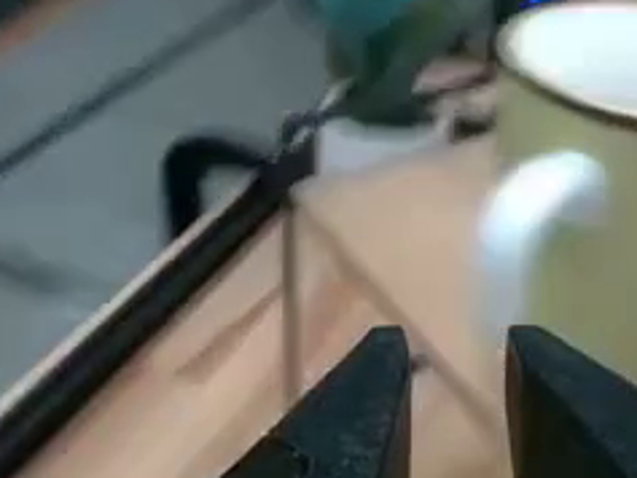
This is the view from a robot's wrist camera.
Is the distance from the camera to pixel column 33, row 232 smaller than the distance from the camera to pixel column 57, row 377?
no
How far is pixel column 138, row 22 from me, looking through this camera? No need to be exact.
3.4 metres
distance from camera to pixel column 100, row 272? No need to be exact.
2.1 metres
